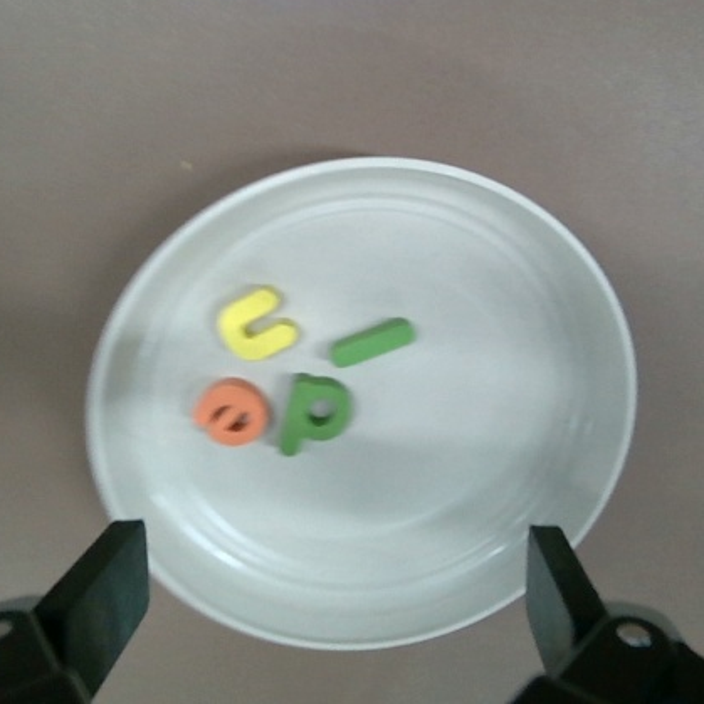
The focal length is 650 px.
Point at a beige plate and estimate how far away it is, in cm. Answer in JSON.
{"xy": [550, 284], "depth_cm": 24.3}
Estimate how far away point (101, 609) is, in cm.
12.6
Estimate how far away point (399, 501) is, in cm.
27.2
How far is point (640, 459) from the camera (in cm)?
28.6
